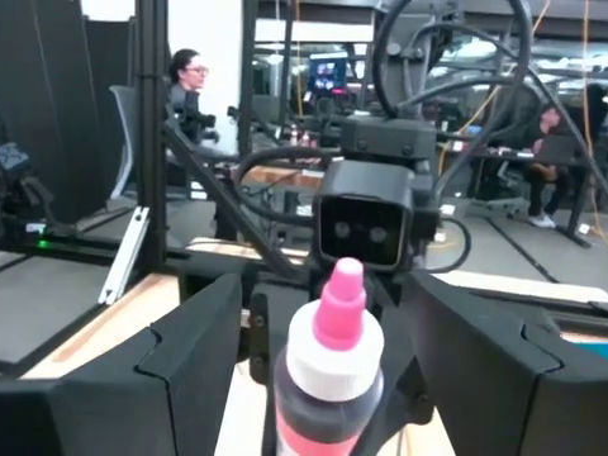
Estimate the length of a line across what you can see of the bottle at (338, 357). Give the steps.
Actual span ≈ 3.1 cm
Edges: (278, 357), (380, 357)
Span in pixels = 380 − 278 = 102 px
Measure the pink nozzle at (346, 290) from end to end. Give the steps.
Actual span ≈ 2.5 cm
Edges: (332, 349), (354, 259)
Span in pixels = √((354 − 332)² + (349 − 259)²) = 93 px
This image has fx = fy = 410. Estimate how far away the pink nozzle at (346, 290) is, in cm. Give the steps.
Distance from the camera = focal length × actual span ÷ span in pixels = 410 × 2.5 ÷ 93 = 11.0 cm
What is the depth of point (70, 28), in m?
2.97
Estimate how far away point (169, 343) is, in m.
0.07
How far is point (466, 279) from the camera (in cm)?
70.3
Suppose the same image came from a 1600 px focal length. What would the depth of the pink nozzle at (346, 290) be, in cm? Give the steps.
Distance from the camera = focal length × actual span ÷ span in pixels = 1600 × 2.5 ÷ 93 = 43.0 cm
